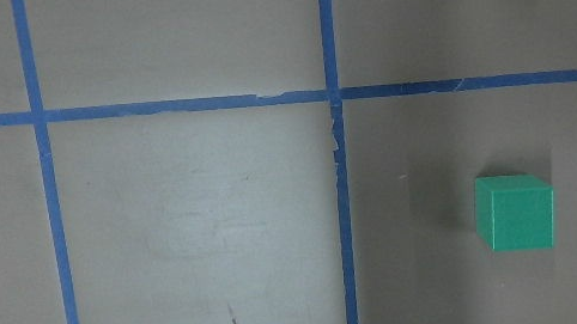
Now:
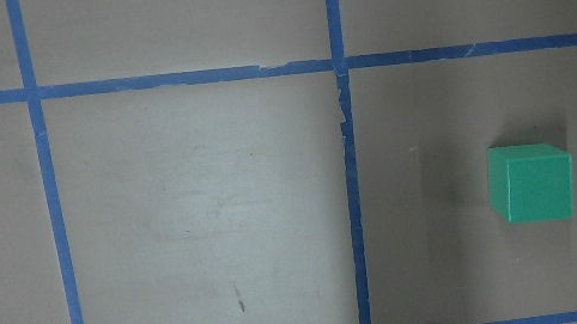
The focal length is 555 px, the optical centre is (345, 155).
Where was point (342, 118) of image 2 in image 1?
[335, 146]
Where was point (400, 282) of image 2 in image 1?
[388, 305]
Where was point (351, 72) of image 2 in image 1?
[344, 102]
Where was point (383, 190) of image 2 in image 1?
[373, 216]
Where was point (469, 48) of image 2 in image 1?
[459, 82]
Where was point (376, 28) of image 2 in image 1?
[369, 61]
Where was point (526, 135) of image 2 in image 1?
[511, 166]
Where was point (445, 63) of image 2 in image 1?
[435, 96]
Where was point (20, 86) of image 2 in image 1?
[28, 109]
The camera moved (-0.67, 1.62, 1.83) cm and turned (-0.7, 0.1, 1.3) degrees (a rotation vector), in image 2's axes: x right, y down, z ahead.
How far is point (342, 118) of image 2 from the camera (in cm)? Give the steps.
In image 1: (335, 146)
Lens distortion: small
With the camera's turn undone = (335, 146) rotated by (0.7, -0.1, -1.3) degrees = (334, 139)
Parallax in y = 139 − 118 = 21 px
Pixels from centre = 139 − 155 = -16 px
Depth = (focal length × move down − pixels from centre × move ahead) / parallax = (555 × 1.62 − (-16) × 1.83) / 21 = (899.1 − (-29.28)) / 21 = 928.38 / 21 = 44.2 cm
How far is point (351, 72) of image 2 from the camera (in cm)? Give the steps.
In image 1: (344, 102)
Lens distortion: small
With the camera's turn undone = (344, 102) rotated by (0.7, -0.1, -1.3) degrees = (342, 95)
Parallax in y = 95 − 72 = 23 px
Pixels from centre = 95 − 155 = -60 px
Depth = (focal length × move down − pixels from centre × move ahead) / parallax = (555 × 1.62 − (-60) × 1.83) / 23 = (899.1 − (-109.8)) / 23 = 1008.9 / 23 = 43.9 cm
